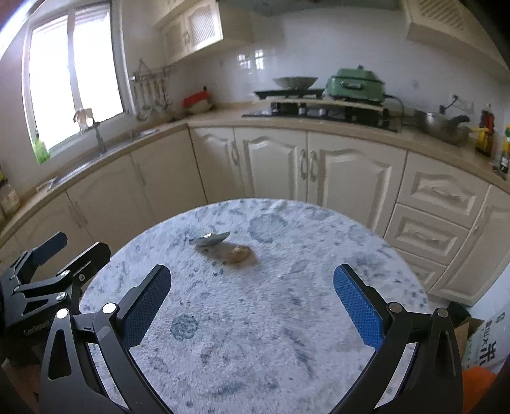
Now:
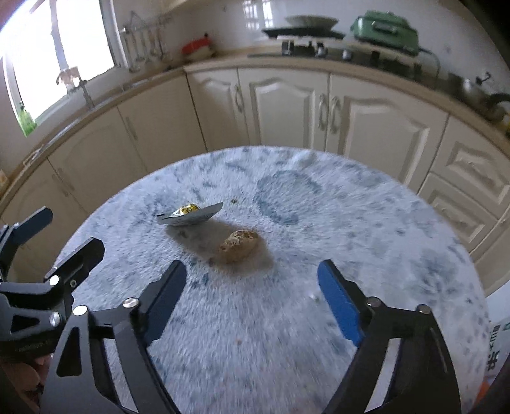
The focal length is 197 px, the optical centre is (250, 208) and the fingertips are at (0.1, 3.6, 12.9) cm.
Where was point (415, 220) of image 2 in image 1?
[350, 236]
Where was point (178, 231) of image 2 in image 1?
[203, 248]
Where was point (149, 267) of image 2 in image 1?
[185, 268]
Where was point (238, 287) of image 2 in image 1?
[240, 273]
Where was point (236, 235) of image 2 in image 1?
[238, 247]
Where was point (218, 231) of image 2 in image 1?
[227, 248]
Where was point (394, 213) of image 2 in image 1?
[334, 233]
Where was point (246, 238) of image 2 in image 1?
[243, 249]
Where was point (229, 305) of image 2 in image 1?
[235, 283]
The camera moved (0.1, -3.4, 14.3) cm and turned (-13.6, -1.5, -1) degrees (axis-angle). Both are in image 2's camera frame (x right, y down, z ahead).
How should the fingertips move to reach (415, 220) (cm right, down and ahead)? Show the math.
Match in image 1: (350, 236)
Lens distortion: too large to triangulate
Depth by eye ≈ 15.4 cm
Right of the camera ≈ 17.7 cm
Down from the camera ≈ 1.3 cm
From the fingertips = (right, down, depth) - fingertips = (17.7, 1.3, 15.4) - (0.1, 3.6, 12.9) = (17.6, -2.3, 2.5) cm
Between the fingers? no
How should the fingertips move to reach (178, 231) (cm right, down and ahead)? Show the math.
Match in image 1: (203, 248)
Lens distortion: small
With the camera's turn undone = (203, 248) rotated by (13.6, 1.5, 1) degrees = (209, 200)
Parallax in x = 209 - 178 = 31 px
Pixels from centre = 209 - 250 = -41 px
Depth = (focal length * move right - pixels from centre * move ahead) / parallax = (197 * 0.1 - (-41) * 14.3) / 31 = (19.7 - (-586.3)) / 31 = 606 / 31 = 19.5 cm
Right of the camera ≈ -7.5 cm
Down from the camera ≈ 2.3 cm
From the fingertips = (right, down, depth) - fingertips = (-7.5, 2.3, 19.5) - (0.1, 3.6, 12.9) = (-7.6, -1.3, 6.6) cm
Between the fingers? no
